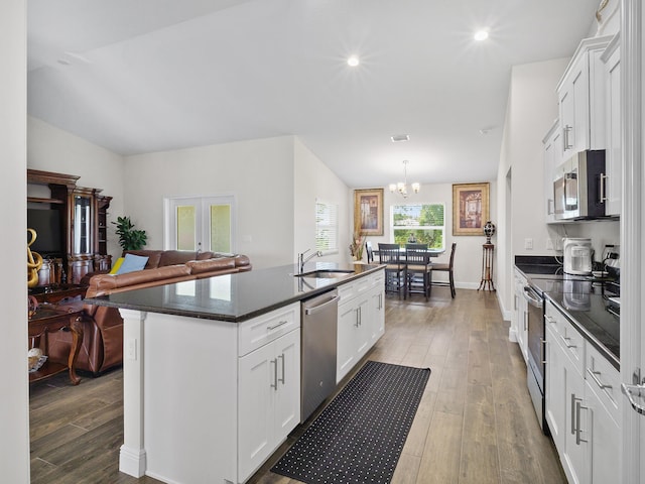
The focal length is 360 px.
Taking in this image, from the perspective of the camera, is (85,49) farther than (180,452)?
Yes

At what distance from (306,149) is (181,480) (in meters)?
5.53

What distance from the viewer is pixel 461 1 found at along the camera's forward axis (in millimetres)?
3100

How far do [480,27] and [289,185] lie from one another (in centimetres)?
354

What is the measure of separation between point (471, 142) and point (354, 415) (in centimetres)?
505

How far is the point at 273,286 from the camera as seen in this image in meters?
2.34

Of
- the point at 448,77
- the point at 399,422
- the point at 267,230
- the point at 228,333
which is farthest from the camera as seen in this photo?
the point at 267,230

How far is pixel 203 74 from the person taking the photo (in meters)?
4.53

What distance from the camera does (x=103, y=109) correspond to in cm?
586

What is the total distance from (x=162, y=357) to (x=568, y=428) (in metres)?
1.92

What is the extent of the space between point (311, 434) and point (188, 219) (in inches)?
235

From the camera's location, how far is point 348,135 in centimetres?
595

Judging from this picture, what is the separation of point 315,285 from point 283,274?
2.11 ft

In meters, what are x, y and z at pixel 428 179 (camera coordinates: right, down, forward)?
(2.39, -1.40, 8.02)

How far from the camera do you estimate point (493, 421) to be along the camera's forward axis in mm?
2354

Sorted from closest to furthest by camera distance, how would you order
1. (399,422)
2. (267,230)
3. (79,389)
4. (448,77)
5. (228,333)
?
(228,333), (399,422), (79,389), (448,77), (267,230)

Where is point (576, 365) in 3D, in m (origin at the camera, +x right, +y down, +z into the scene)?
(1.05, 0.51, 1.46)

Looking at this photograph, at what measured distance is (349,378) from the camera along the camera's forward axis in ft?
10.1

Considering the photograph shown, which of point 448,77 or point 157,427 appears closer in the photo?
point 157,427

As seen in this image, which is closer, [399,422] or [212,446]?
[212,446]

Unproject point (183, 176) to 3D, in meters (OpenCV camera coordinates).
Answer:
(-2.77, -1.30, 7.12)

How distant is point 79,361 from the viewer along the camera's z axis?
308 cm

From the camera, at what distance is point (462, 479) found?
5.89 feet
